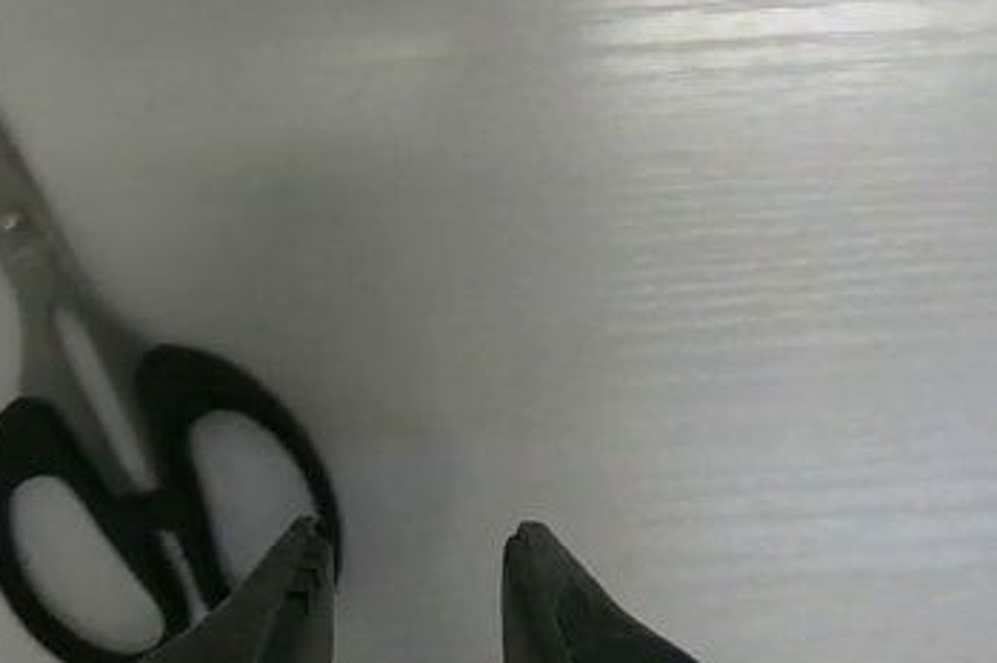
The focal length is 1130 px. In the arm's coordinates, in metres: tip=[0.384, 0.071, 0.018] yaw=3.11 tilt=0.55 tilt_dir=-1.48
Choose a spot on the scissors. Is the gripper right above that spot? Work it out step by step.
Scissors: pixel (167, 384)
Where the gripper would land: (431, 459)
Offset right in the image ≈ -0.040 m
Offset up in the image ≈ 0.013 m
Image right, in the arm's axes = (cos(yaw), sin(yaw)) = (cos(3.11), sin(3.11)) = (-1.000, 0.032)
Image up, in the arm's axes = (-sin(yaw), cos(yaw)) = (-0.032, -1.000)
Move = offset right * image right + offset up * image up = -0.040 * (-1.000, 0.032) + 0.013 * (-0.032, -1.000) = (0.040, -0.014) m
Target = tip + move = (0.384, 0.071) + (0.040, -0.014) = (0.424, 0.057) m
Distance to move = sqrt(0.040^2 + (-0.014)^2) = 0.042 m
Lined up (within 0.02 m)? 0.042 >= 0.02, so no
